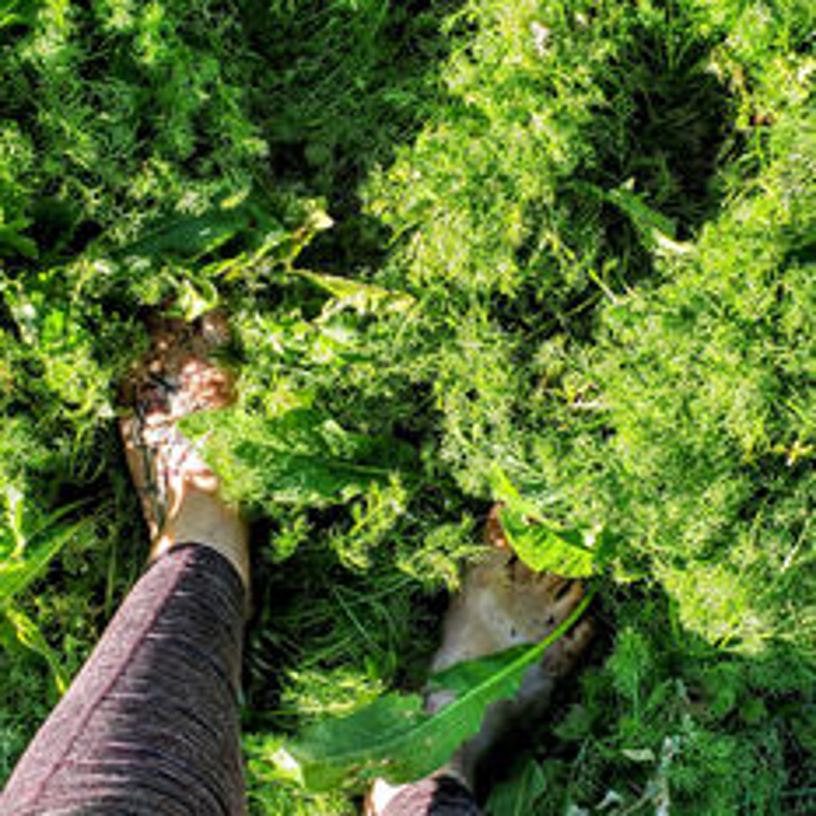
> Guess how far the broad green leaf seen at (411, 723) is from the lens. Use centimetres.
Around 85.2 centimetres.
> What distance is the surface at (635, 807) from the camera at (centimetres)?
I'd estimate 95.2 centimetres.
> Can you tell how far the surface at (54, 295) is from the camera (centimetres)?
93.1 centimetres, roughly.
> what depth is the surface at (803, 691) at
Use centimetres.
Somewhere near 95.9 centimetres.
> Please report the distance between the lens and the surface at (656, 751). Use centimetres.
The depth is 95.9 centimetres.
